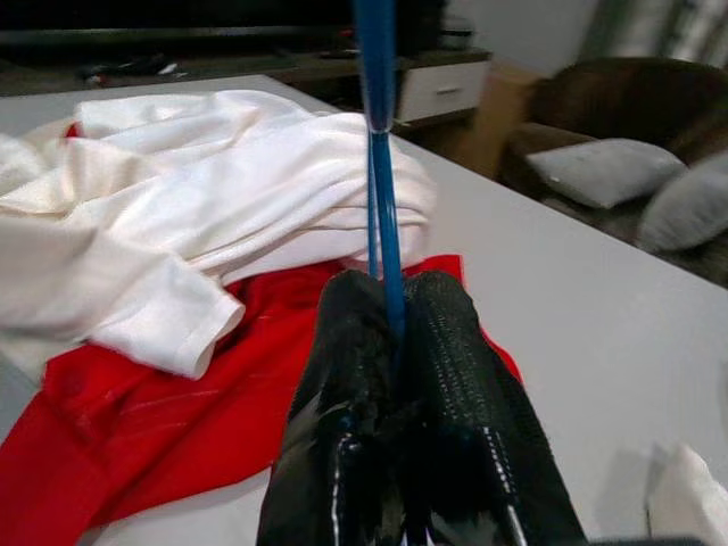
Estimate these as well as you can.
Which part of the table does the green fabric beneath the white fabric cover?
The fabric beneath the white fabric is red, not green, and it lies on the left side of the table.

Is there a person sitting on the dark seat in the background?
No, nobody is sitting there.

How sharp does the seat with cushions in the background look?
It looks blurry, with soft edges and little fine detail.

Which object has the greater depth, the red cloth at 205,421 or the spot at 274,187?
spot at 274,187

Report the depth value at the spot at 259,272. Give it in centimeters. Roughly is fine.
28

